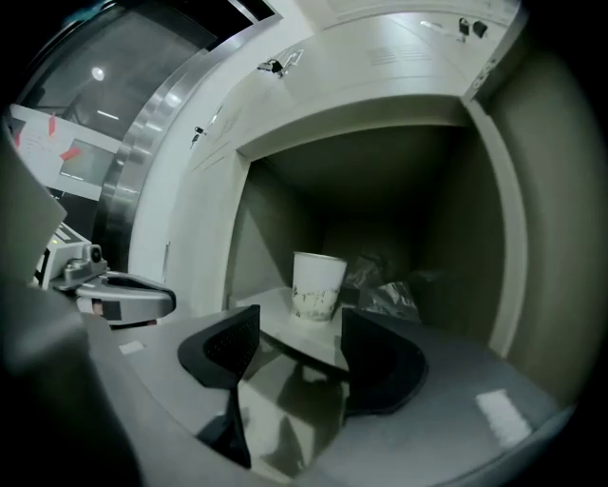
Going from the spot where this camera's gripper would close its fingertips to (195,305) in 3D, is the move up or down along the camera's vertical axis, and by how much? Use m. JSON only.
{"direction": "down", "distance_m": 0.043}

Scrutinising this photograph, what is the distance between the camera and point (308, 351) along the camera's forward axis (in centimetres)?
12.2

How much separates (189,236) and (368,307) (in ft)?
0.955

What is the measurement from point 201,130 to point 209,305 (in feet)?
1.522

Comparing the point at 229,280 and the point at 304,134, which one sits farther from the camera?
the point at 229,280

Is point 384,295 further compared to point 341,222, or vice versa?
point 341,222

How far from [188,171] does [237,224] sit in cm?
27.6

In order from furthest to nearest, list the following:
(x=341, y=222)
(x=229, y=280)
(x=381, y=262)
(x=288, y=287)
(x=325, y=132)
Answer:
1. (x=341, y=222)
2. (x=381, y=262)
3. (x=288, y=287)
4. (x=229, y=280)
5. (x=325, y=132)

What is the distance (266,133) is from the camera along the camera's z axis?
0.144 metres

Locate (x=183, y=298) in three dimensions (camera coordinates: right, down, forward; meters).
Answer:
(-0.205, 0.100, 0.193)

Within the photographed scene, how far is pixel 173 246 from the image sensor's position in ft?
0.852

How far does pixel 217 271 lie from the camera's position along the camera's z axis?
0.167m

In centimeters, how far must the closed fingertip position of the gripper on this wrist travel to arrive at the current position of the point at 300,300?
6.4

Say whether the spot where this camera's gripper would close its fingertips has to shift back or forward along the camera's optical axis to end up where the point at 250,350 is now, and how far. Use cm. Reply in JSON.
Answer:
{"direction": "back", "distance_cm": 3.3}

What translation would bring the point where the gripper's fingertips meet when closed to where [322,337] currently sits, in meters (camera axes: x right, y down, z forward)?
(0.026, 0.048, 0.024)

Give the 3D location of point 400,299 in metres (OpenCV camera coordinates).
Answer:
(0.100, 0.062, 0.127)

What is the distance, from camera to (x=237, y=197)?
0.181 m

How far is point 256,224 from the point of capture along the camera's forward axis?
0.253 m

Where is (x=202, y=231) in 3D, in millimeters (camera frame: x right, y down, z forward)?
(-144, -11, 180)

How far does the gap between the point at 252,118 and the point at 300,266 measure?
231 millimetres

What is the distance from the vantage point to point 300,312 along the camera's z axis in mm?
166

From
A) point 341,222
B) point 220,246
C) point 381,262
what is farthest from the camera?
point 341,222

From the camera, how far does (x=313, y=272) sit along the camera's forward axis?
0.160 metres

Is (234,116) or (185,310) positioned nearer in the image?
(185,310)

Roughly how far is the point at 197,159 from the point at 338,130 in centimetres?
36.1

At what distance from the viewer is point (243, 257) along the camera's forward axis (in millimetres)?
234

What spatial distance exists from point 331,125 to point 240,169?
13.2cm
